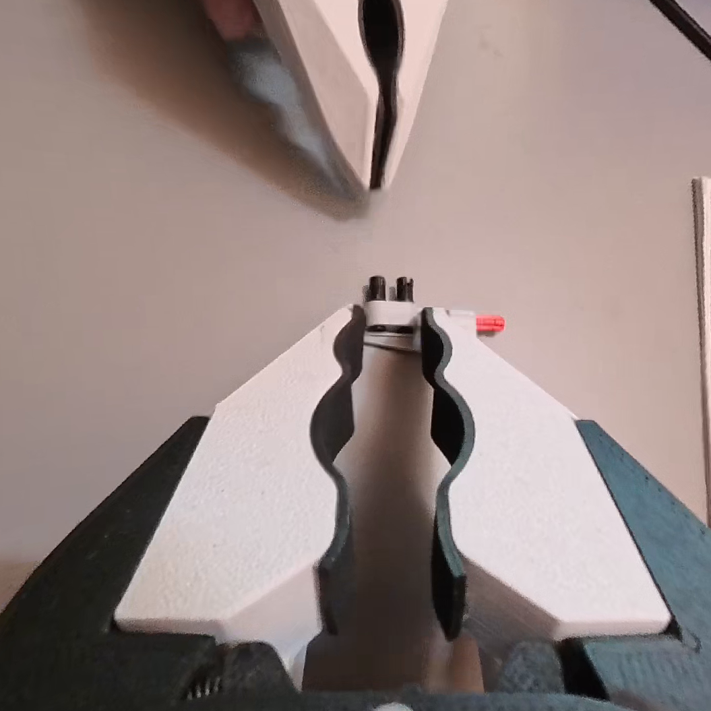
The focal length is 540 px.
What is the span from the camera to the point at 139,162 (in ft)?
0.54

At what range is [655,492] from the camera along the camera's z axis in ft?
0.25

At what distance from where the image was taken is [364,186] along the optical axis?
0.499 feet

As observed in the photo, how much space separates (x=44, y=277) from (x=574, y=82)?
18.7 centimetres

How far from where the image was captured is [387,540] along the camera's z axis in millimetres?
141

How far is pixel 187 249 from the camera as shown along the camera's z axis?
0.520 ft

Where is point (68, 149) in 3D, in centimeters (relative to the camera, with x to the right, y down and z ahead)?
(-8.2, -5.9, 16.3)

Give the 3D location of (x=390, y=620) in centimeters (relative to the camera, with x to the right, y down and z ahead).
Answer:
(0.9, 6.6, 13.5)

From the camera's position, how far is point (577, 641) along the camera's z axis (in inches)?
2.37

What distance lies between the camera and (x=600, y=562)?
6.8cm

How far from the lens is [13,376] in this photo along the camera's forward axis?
14.3cm

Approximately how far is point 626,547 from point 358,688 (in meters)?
0.09

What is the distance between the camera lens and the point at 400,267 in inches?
6.48

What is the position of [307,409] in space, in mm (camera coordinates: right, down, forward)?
(-8, 9, 96)
